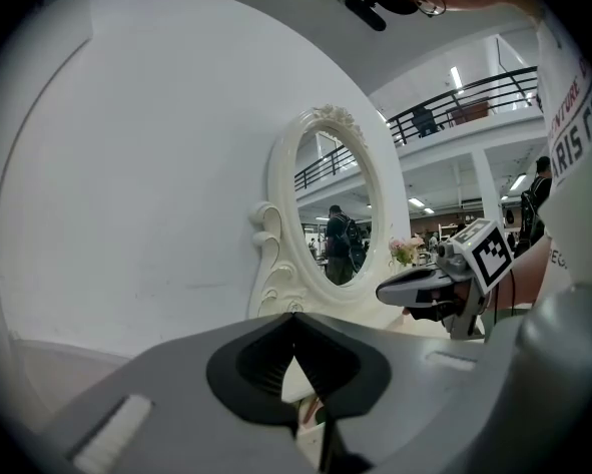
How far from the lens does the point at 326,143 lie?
485 mm

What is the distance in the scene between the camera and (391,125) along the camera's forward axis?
2.752 m

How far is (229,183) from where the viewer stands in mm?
312

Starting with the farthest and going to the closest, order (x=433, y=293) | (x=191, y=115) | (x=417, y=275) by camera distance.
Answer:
(x=191, y=115) > (x=417, y=275) > (x=433, y=293)

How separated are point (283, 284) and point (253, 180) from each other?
250 millimetres

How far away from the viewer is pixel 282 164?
330 millimetres

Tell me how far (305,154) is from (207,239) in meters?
0.345

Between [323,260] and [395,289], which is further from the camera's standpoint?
[323,260]

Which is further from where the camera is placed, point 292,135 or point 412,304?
point 292,135

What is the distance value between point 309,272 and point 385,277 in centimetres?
44.8

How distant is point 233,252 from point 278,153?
250 mm

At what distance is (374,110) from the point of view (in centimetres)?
87.3

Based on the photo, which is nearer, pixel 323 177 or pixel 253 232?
pixel 253 232

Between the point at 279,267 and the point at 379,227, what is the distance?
1.668 feet

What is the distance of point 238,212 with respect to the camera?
32.0cm

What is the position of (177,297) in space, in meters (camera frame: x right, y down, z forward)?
(-0.229, 0.115, 0.237)

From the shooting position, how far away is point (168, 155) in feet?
0.784

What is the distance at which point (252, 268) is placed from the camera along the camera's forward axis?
1.069 feet

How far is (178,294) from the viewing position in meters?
0.238

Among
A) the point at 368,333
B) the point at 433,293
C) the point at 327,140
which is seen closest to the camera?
the point at 368,333

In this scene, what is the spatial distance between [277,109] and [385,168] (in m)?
0.624

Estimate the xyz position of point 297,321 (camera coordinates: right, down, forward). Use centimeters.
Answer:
(0.1, 5.8, 9.6)

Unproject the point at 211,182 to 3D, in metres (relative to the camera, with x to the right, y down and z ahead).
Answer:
(-0.180, -0.117, 0.291)
